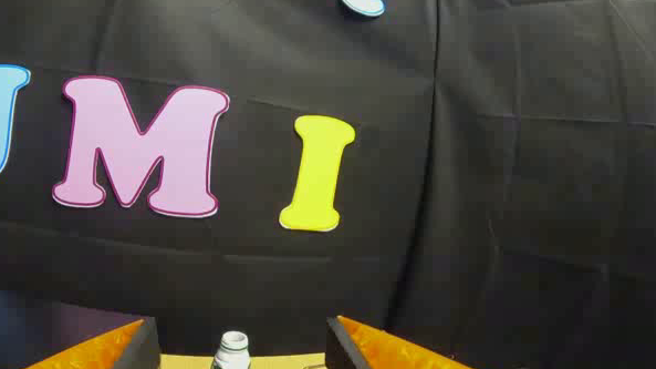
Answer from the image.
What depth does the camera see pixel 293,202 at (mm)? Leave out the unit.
835

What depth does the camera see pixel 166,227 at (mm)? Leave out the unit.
700

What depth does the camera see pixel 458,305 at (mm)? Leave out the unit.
903

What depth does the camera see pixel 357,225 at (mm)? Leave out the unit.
923

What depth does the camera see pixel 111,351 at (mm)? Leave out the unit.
100

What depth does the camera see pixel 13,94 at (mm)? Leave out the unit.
514

